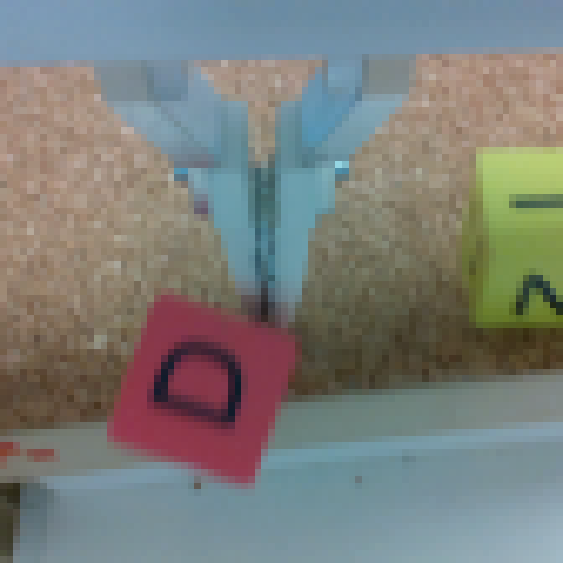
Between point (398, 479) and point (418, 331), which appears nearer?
point (418, 331)

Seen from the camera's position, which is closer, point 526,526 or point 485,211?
point 485,211

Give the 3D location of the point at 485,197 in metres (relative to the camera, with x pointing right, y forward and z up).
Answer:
(0.049, 0.177, 0.021)

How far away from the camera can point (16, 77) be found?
269 millimetres

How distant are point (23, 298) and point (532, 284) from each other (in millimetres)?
147

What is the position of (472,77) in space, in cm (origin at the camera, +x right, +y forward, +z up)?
(6.4, 24.8, 7.2)

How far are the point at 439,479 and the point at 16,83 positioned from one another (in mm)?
225

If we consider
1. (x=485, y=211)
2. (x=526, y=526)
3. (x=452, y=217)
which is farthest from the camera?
(x=526, y=526)

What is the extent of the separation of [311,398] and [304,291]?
0.033m

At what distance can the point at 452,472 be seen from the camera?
0.942 ft

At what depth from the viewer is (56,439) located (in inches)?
7.99

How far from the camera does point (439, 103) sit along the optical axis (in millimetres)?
243

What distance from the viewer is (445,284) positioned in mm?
206

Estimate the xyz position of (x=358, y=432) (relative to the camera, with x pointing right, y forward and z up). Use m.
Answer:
(0.022, 0.221, -0.047)

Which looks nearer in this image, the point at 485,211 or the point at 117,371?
the point at 485,211

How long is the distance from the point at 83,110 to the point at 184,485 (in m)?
0.154

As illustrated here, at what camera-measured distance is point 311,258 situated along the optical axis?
216 mm

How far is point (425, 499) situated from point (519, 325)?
115 mm

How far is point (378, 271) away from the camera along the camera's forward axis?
8.27 inches

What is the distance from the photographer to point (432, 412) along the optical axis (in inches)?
8.26

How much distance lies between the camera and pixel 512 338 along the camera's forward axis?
0.640 feet

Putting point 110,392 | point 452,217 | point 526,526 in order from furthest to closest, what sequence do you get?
point 526,526 > point 452,217 > point 110,392

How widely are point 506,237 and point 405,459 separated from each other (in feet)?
0.483
